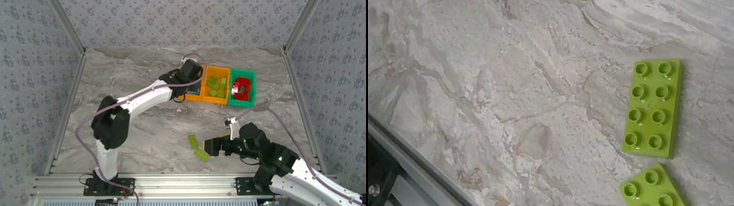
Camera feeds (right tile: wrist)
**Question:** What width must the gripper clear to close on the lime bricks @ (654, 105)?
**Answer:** 32 millimeters.

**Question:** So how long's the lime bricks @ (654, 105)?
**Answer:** 63 millimeters.

